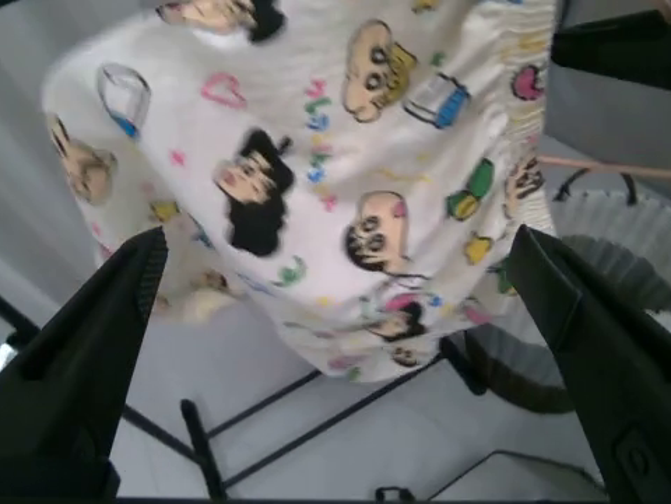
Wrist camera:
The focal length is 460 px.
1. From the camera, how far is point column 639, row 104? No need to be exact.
About 58 in
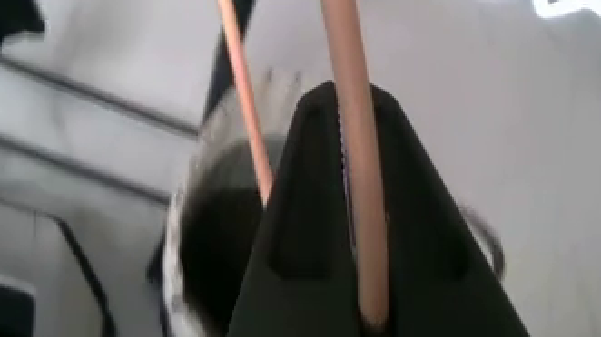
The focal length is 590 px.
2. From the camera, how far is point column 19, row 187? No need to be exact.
About 41 in
